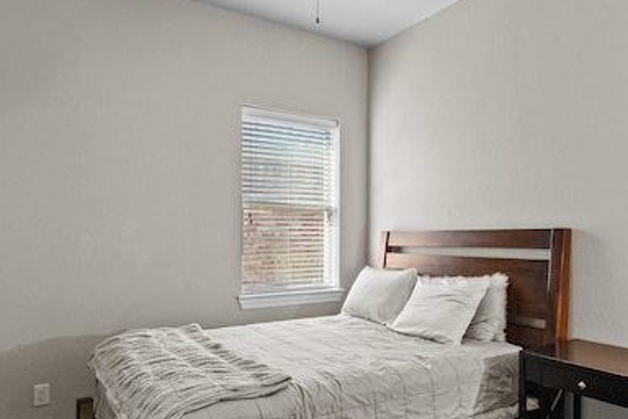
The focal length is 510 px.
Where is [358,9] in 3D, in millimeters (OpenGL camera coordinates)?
(324, 1365, -3634)

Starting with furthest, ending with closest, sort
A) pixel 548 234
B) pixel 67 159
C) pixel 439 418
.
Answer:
pixel 67 159 → pixel 548 234 → pixel 439 418

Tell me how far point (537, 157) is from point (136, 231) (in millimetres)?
2480

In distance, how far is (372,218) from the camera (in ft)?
13.9

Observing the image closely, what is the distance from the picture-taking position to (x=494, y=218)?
3.09m

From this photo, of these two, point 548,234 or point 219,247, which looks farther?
point 219,247

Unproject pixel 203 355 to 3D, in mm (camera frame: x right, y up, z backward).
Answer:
(-478, -646, -2264)

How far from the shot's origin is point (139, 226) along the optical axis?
3378 mm

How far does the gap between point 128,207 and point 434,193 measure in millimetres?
2027

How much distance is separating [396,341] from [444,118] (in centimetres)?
165

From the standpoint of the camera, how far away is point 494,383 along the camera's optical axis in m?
2.39

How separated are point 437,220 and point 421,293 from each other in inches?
29.9

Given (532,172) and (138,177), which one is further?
(138,177)

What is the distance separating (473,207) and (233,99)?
182 centimetres

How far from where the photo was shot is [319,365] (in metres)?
2.21

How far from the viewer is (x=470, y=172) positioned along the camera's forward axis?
10.8 feet

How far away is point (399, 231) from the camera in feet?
12.7

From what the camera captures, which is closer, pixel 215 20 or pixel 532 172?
pixel 532 172

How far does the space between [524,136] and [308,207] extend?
1.74 m

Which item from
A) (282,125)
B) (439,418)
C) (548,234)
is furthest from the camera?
(282,125)

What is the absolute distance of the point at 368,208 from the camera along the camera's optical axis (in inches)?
169

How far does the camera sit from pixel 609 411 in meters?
2.36

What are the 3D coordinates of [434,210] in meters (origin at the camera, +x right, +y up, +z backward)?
(0.86, -0.01, -3.59)
